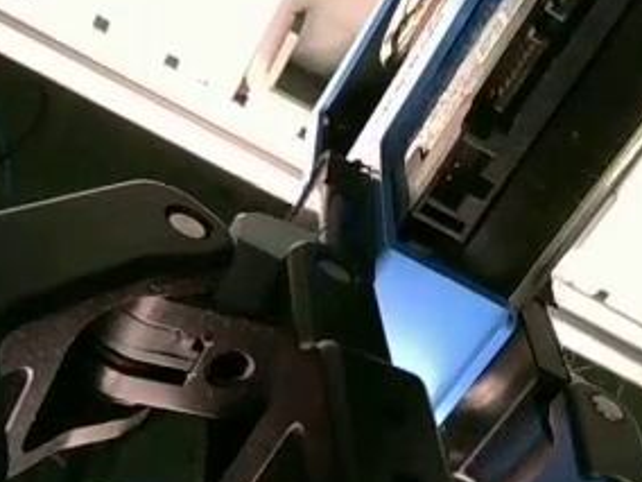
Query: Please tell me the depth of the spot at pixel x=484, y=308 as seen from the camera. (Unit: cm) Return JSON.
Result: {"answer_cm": 13.2}
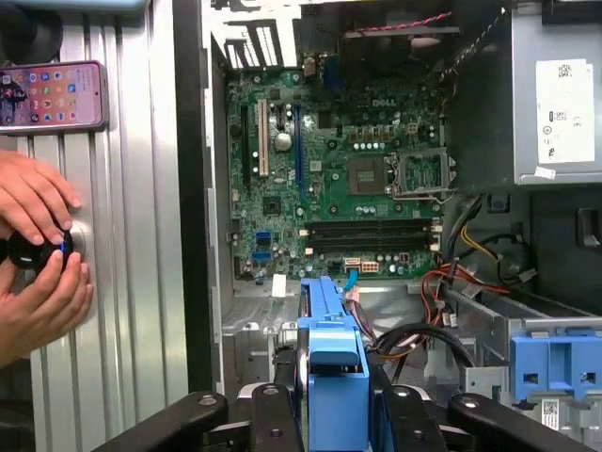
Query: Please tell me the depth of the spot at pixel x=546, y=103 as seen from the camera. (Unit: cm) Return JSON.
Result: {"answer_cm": 28.3}
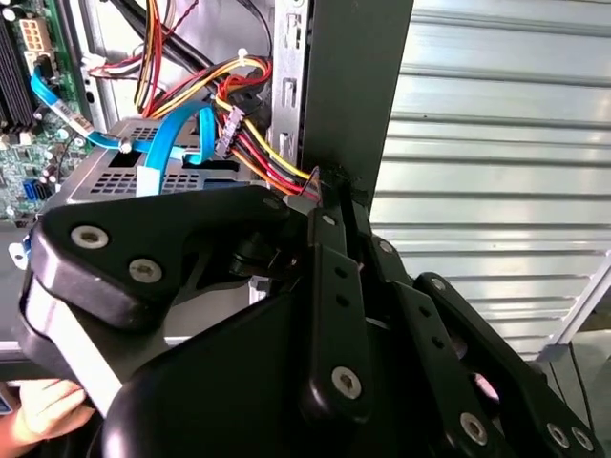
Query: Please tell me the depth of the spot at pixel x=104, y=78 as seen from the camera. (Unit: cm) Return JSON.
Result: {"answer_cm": 27.6}
